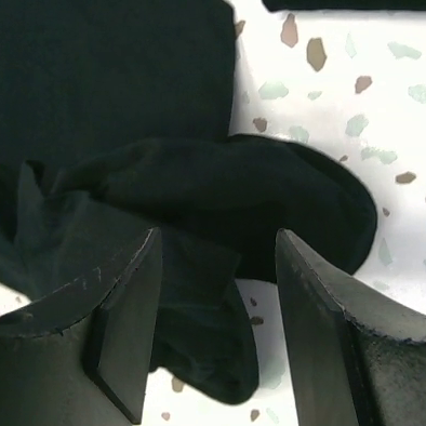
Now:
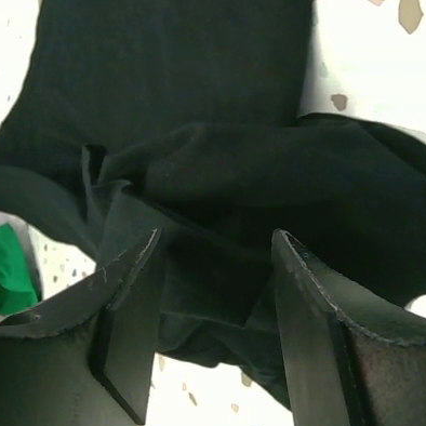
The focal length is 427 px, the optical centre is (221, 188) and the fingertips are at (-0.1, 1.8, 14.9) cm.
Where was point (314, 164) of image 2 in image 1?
[255, 173]
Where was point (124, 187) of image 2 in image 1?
[88, 195]
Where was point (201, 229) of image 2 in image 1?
[173, 229]
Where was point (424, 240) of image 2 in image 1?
[339, 232]
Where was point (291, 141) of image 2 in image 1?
[234, 154]
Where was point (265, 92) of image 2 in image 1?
[195, 115]
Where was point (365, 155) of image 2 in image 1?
[293, 166]
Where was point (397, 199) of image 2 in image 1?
[319, 200]
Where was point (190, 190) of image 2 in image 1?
[152, 196]
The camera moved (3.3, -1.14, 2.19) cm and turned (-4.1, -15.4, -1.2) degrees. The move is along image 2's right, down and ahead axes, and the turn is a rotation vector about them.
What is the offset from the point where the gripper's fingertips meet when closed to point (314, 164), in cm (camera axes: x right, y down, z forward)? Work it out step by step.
Same point in image 1: (255, 173)
Lens distortion: small
Corrected for the turn = (255, 173) rotated by (4.1, 15.4, 1.2) degrees = (377, 142)
Disparity in x = 377 - 314 = 63 px
Pixels from centre = 377 - 221 = 156 px
Depth = (focal length × move right - pixels from centre × move ahead) / disparity = (427 × 3.3 - 156 × 2.19) / 63 = (1409.1 - 341.64) / 63 = 1067.46 / 63 = 16.9 cm
Right of the camera = (x - centre x) × depth / focal length = (314 - 221) × 16.9 / 427 = 3.7 cm
Down from the camera = (y - centre y) × depth / focal length = (164 - 188) × 16.9 / 427 = -0.9 cm
Offset = (right, down, depth) - fingertips = (3.7, -0.9, 16.9) - (-0.1, 1.8, 14.9) = (3.8, -2.7, 2.0) cm
If I closed now, would that point be between the fingertips? no
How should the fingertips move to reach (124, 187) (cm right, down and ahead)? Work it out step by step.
Same point in image 1: (88, 195)
Lens distortion: small
Corrected for the turn = (88, 195) rotated by (4.1, 15.4, 1.2) degrees = (207, 163)
Disparity in x = 207 - 124 = 83 px
Pixels from centre = 207 - 221 = -14 px
Depth = (focal length × move right - pixels from centre × move ahead) / disparity = (427 × 3.3 - (-14) × 2.19) / 83 = (1409.1 - (-30.66)) / 83 = 1439.76 / 83 = 17.3 cm
Right of the camera = (x - centre x) × depth / focal length = (124 - 221) × 17.3 / 427 = -3.9 cm
Down from the camera = (y - centre y) × depth / focal length = (187 - 188) × 17.3 / 427 = 0.0 cm
Offset = (right, down, depth) - fingertips = (-3.9, 0.0, 17.3) - (-0.1, 1.8, 14.9) = (-3.8, -1.8, 2.4) cm
If I closed now, would that point be between the fingertips? no
